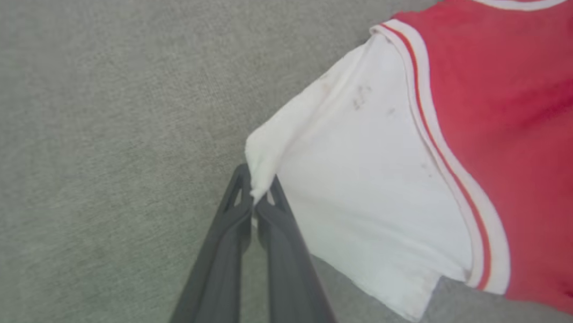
(1) What's the depth of the garment at (366, 153) in this frame?
Solution: 5.6 inches.
(2) How far are the surface at (454, 195) and the garment at (366, 153) from each other?
Solution: 2.0 inches.
(3) Does the surface at (142, 146) lie beyond 2.2 inches of the camera? Answer yes or no.
Solution: Yes.
